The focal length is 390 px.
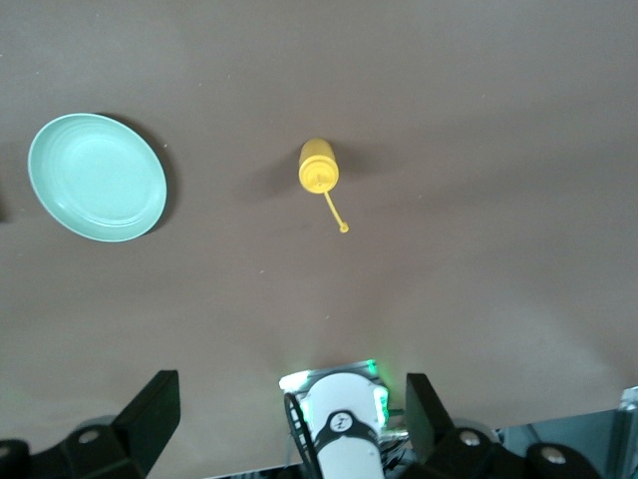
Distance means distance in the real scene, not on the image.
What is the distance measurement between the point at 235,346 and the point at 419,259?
384 mm

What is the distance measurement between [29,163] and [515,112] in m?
0.72

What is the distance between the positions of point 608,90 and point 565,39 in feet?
0.35

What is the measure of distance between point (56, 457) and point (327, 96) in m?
0.54

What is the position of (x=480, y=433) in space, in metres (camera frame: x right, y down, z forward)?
(0.044, 0.053, 0.105)

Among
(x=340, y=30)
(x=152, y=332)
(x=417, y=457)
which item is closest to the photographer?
(x=417, y=457)

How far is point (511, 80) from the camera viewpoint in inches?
21.93

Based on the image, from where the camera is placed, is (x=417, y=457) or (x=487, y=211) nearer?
(x=417, y=457)

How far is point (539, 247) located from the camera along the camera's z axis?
67.4cm

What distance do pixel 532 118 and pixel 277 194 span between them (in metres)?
0.41

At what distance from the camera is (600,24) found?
1.742 feet

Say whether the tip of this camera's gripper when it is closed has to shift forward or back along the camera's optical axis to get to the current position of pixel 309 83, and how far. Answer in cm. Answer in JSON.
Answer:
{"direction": "forward", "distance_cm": 38.8}

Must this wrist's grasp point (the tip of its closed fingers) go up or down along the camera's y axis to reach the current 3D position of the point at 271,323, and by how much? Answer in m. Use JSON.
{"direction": "down", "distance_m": 0.095}

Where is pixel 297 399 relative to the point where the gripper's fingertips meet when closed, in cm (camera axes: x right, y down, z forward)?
(-3.9, 27.1, 63.9)

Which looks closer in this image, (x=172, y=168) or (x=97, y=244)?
(x=172, y=168)

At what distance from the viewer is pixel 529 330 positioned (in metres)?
0.75

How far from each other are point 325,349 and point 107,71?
1.928 feet

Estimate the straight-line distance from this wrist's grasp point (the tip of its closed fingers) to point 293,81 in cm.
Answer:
48.2

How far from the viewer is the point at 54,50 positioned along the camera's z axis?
524 millimetres

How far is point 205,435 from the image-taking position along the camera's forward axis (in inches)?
33.17

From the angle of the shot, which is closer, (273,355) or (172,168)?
(172,168)

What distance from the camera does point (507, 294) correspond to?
0.71 metres

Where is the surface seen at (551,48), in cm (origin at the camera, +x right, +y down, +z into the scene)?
(32.6, -27.3, 54.1)

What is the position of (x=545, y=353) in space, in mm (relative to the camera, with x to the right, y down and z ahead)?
(456, 228, 777)

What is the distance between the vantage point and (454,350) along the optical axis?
76.5 cm

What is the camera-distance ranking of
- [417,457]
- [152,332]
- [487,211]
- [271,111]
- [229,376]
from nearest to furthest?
[417,457] < [271,111] < [487,211] < [152,332] < [229,376]

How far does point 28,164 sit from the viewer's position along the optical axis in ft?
1.84
